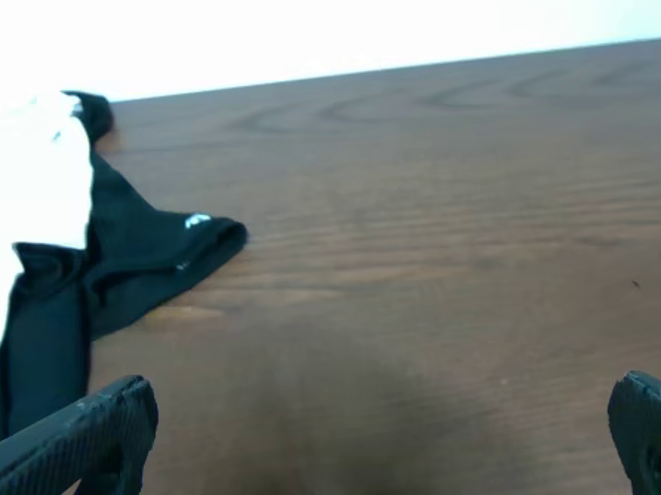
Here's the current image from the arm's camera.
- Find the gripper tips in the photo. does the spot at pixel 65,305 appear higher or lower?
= higher
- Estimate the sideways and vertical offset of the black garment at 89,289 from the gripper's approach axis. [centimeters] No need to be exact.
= left 18, down 9
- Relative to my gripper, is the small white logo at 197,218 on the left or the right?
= left
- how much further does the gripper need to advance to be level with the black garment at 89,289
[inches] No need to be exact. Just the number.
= 7
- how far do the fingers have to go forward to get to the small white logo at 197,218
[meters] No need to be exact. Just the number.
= 0.24
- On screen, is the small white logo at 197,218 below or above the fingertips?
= above
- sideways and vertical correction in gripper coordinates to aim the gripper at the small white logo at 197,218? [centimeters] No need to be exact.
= left 13, down 7
